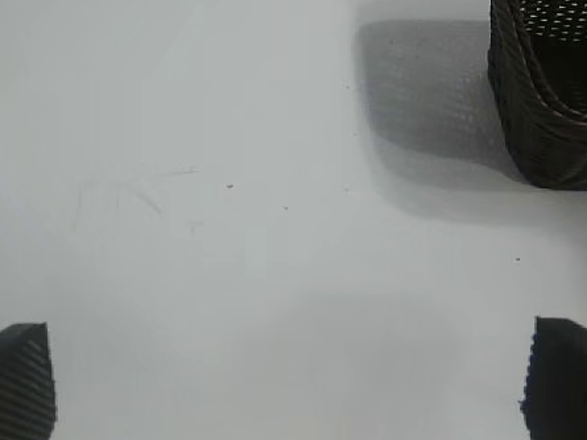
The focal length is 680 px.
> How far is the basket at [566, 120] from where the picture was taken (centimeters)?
Depth: 38.8 centimeters.
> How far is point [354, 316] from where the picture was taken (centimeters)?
Depth: 39.9 centimeters.
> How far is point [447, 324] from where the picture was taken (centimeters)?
Depth: 39.8 centimeters.
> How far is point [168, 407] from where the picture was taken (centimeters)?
Depth: 36.0 centimeters.
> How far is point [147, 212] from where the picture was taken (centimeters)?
Depth: 43.9 centimeters.
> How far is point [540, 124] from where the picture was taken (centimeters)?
Depth: 40.2 centimeters.
